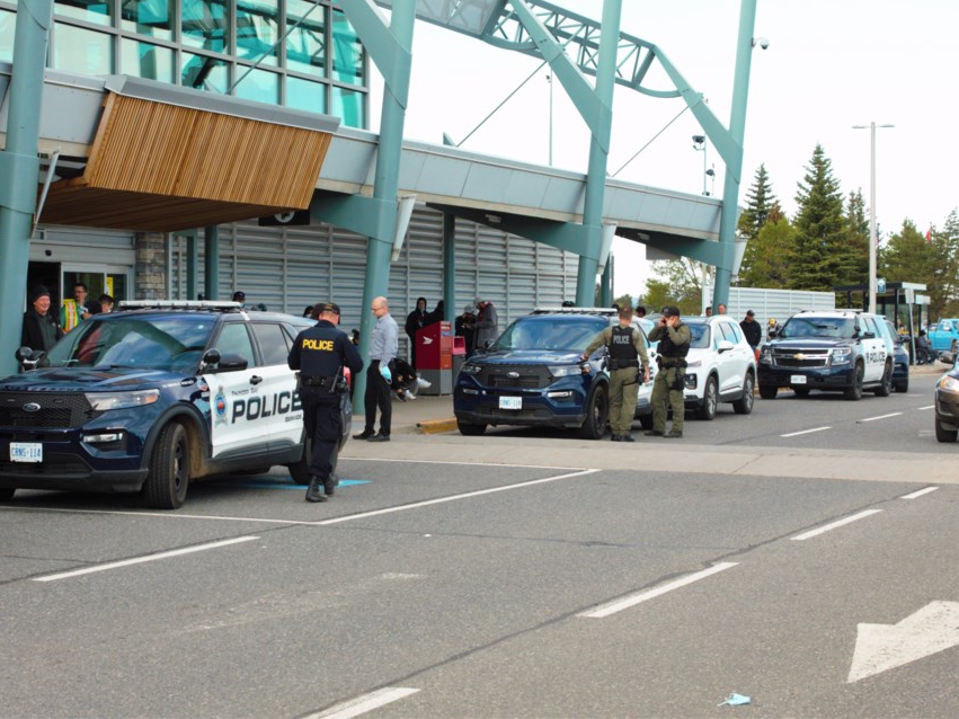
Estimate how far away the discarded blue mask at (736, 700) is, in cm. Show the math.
Opposite edges: (720, 703), (751, 703)
Actual span: about 12.6 cm
Span in the image = 751 - 720 = 31 px
Focal length: about 1450 px
Depth = focal length * actual span / span in the image = 1450 * 12.6 / 31 = 589.4 cm
